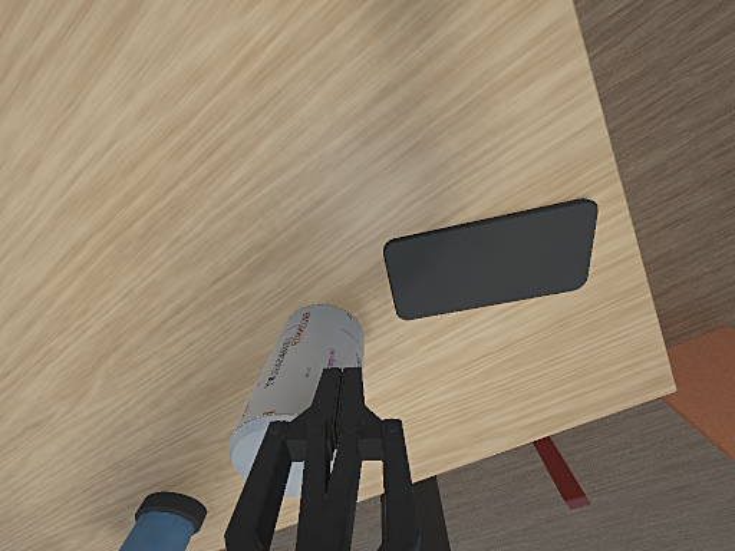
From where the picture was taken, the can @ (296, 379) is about 6.0 inches away.
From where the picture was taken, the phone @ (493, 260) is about 7.8 inches away.
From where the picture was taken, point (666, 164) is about 34.1 inches away.
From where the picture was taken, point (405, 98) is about 6.3 inches away.
